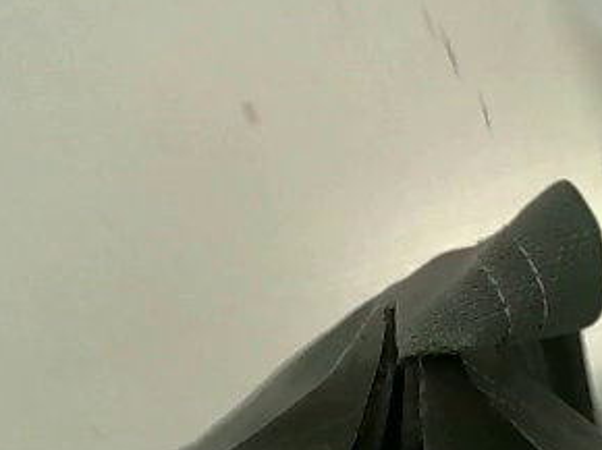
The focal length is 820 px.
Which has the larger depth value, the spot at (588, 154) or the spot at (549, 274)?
The spot at (588, 154)
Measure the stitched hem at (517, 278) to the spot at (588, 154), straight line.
24 cm
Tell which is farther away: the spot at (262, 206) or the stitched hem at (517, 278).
The spot at (262, 206)
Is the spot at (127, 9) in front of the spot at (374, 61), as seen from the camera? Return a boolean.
False
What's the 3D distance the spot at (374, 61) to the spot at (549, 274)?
28 cm
